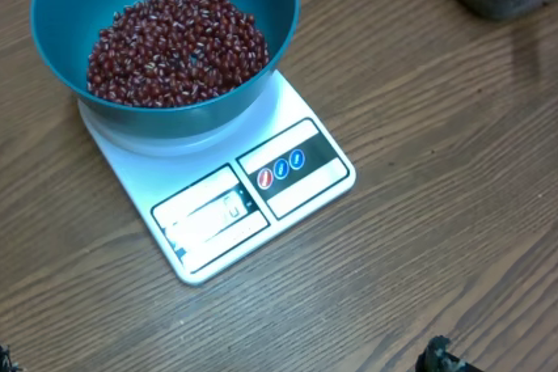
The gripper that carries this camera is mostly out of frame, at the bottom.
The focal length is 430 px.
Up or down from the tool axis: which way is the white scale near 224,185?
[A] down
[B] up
[A] down
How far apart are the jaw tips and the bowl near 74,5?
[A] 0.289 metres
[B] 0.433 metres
[A] 0.289 metres
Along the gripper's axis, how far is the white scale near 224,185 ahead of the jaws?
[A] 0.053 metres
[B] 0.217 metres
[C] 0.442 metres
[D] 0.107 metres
[B] 0.217 metres
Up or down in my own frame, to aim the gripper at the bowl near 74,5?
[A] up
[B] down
[A] up
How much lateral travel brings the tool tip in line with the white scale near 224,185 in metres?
0.003 metres right
